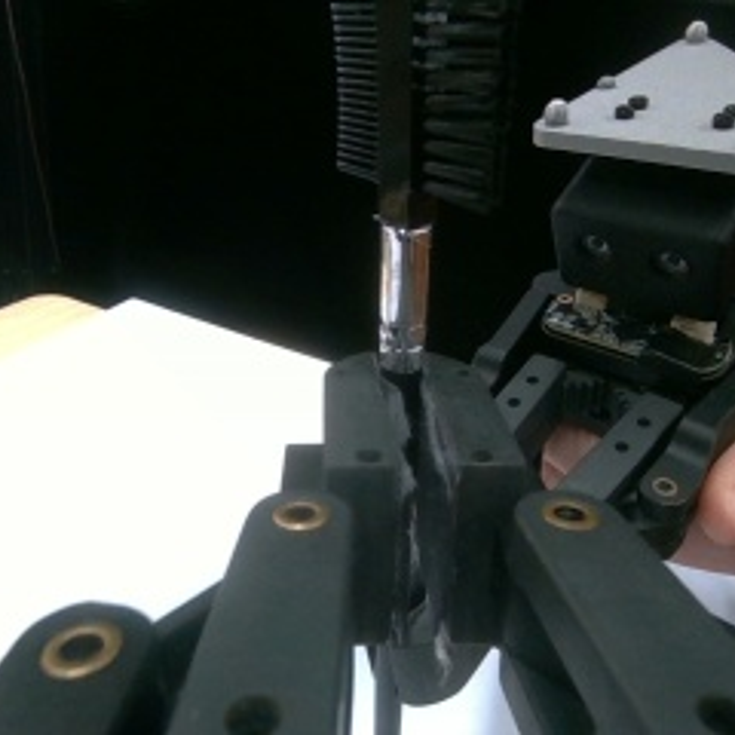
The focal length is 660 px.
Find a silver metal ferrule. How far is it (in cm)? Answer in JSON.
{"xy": [402, 243], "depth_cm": 9.1}
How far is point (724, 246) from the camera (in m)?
0.136
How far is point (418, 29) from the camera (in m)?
0.081
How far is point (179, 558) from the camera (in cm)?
32.5
